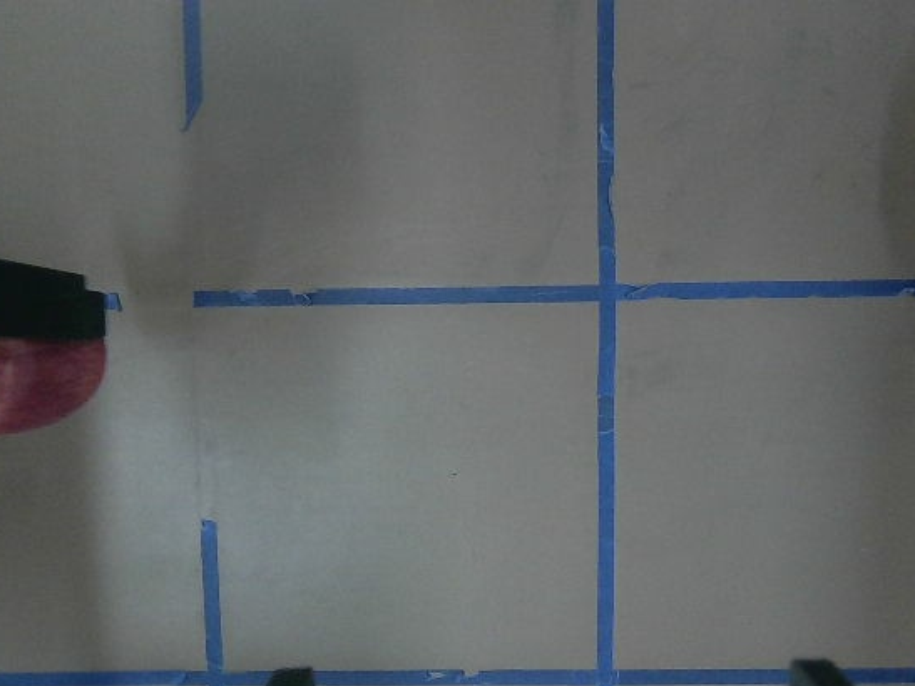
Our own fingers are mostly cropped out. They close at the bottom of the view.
**How far apart are the fingertips and the apple near <12, 383>?**
The apple near <12, 383> is located 0.305 m from the end effector's fingertips.

